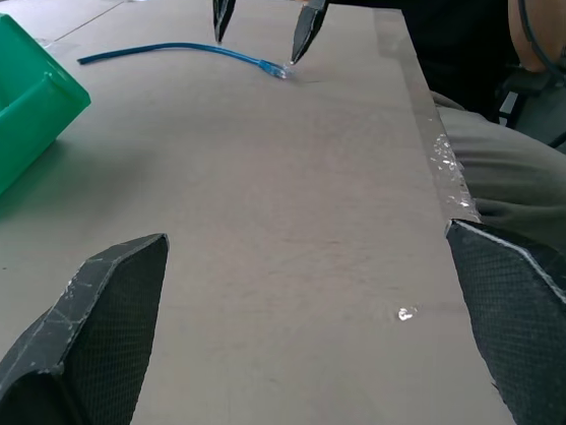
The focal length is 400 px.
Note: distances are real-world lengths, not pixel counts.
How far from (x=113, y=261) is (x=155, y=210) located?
15.9 cm

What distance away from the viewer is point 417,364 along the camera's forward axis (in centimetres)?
16.0

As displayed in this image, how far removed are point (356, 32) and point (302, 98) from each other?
207 millimetres

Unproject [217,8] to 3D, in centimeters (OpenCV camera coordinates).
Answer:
(-5.5, -17.4, 34.1)

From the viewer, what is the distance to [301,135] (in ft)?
0.98

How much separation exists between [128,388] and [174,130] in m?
0.25

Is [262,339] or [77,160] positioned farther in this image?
[77,160]

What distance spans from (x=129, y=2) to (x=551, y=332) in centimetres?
63.3

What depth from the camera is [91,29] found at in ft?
1.51

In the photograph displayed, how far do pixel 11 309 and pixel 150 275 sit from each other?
4.95 inches

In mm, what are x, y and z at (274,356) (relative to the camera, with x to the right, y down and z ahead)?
(-3, 58, 161)

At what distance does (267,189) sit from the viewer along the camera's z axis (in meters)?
0.25

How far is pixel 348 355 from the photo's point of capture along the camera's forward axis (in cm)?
16.2

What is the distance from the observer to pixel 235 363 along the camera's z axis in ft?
0.52

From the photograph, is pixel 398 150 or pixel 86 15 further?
pixel 86 15

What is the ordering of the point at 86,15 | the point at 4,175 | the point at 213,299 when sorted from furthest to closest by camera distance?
the point at 86,15, the point at 4,175, the point at 213,299

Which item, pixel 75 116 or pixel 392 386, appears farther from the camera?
pixel 75 116

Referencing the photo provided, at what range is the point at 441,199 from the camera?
0.25 metres

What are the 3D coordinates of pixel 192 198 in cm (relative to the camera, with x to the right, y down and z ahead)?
(-5.3, -0.8, 23.7)

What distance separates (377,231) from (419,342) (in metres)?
0.07

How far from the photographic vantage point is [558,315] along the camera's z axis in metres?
0.06

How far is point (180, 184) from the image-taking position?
24.6 cm

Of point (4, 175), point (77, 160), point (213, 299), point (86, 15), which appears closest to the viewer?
point (213, 299)
